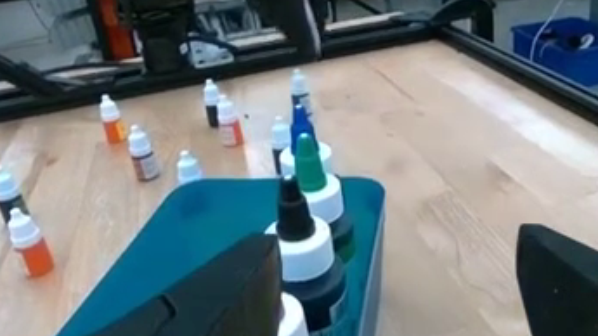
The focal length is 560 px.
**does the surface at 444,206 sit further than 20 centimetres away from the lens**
yep

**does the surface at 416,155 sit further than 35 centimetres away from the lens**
yep

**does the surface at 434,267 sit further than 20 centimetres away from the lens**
yep

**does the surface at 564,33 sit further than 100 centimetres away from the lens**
yep

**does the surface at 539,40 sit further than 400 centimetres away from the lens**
nope

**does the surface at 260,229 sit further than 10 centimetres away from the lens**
yep

